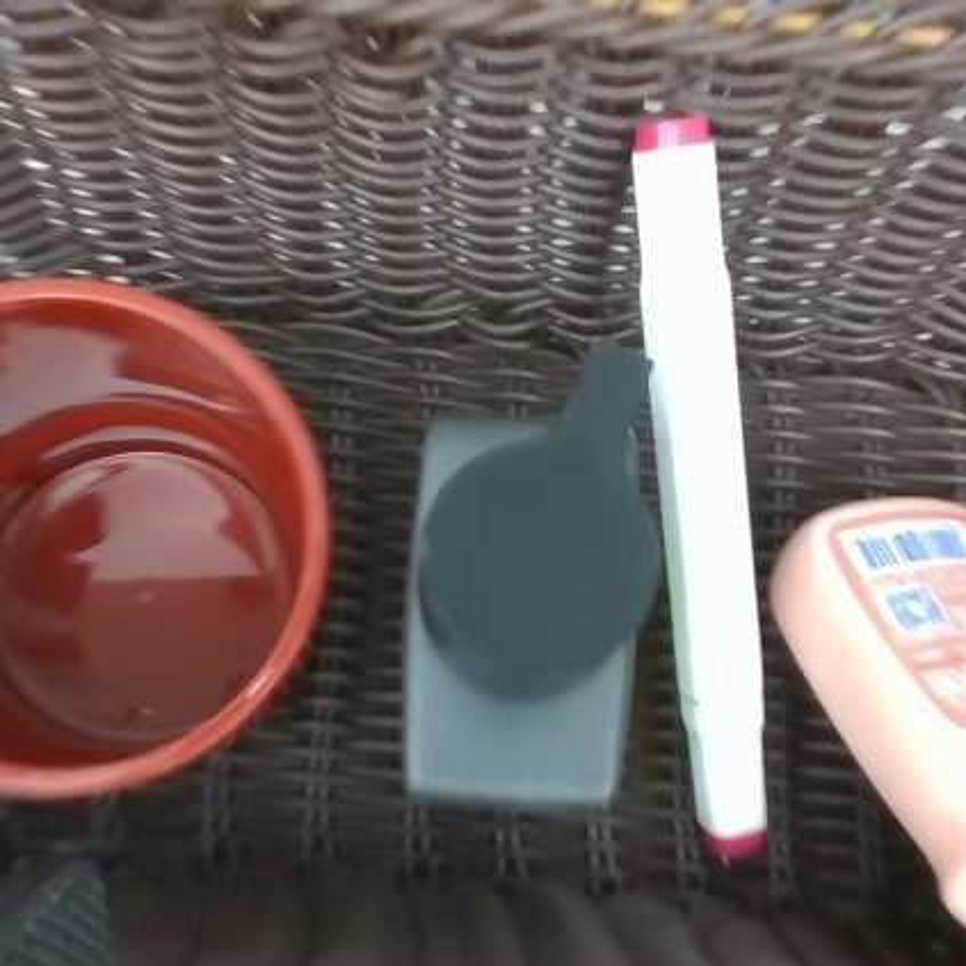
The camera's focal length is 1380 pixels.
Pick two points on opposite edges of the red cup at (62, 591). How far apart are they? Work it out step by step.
Physical size ≈ 8.0 cm
Edge pixels: (26, 282), (86, 792)
Apparent size = sqrt((86 - 26)^2 + (792 - 282)^2) = 514 px
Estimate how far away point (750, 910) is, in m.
0.296
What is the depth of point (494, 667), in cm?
17.6
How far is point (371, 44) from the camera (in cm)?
24.1
